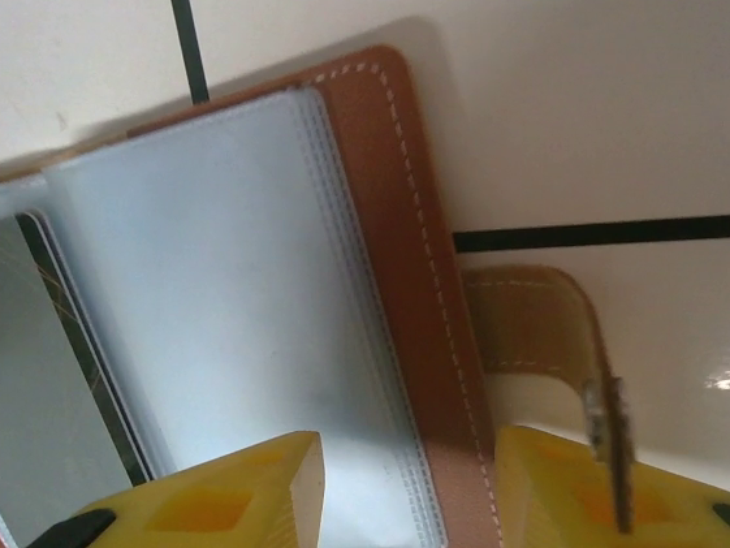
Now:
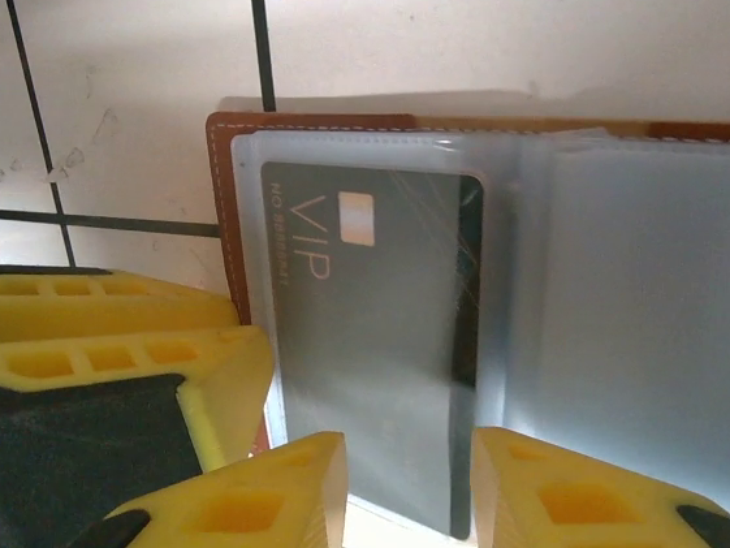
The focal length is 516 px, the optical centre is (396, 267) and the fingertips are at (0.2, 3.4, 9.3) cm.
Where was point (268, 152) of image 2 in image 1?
out of view
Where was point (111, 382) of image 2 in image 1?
out of view
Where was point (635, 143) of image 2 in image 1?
[120, 144]
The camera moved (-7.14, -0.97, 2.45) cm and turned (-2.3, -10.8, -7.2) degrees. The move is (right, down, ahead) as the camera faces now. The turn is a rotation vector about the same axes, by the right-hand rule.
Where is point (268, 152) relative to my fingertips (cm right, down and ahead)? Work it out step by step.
Same point in image 1: out of view, so can't triangulate
Estimated depth ≈ 11.6 cm
Right of the camera = (x − centre x) × depth ÷ focal length = (268 − 396) × 11.6 ÷ 516 = -2.9 cm
Down from the camera = (y − centre y) × depth ÷ focal length = (152 − 267) × 11.6 ÷ 516 = -2.6 cm
From the fingertips = (right, down, depth) − fingertips = (-2.9, -2.6, 11.6) − (0.2, 3.4, 9.3) = (-3.1, -6.0, 2.3) cm
Between the fingers? no
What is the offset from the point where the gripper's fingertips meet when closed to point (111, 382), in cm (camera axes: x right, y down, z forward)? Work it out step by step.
Same point in image 1: out of view, so can't triangulate
Estimated depth ≈ 9.2 cm
Right of the camera = (x − centre x) × depth ÷ focal length = (111 − 396) × 9.2 ÷ 516 = -5.1 cm
Down from the camera = (y − centre y) × depth ÷ focal length = (382 − 267) × 9.2 ÷ 516 = 2.1 cm
From the fingertips = (right, down, depth) − fingertips = (-5.1, 2.1, 9.2) − (0.2, 3.4, 9.3) = (-5.3, -1.3, -0.1) cm
Between the fingers? no
